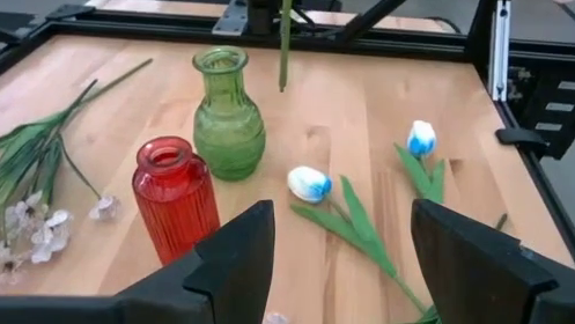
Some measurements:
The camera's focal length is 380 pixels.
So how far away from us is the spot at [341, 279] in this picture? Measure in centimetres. About 32.8 cm from the camera.
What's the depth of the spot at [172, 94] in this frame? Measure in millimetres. It's roughly 543 mm from the lens.
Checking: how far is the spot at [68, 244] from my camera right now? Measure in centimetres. Somewhere near 35.6 cm.
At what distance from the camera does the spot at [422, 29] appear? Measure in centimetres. Around 70.7 cm.
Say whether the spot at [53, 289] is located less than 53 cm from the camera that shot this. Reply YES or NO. YES.
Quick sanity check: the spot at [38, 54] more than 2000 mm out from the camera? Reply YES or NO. NO.
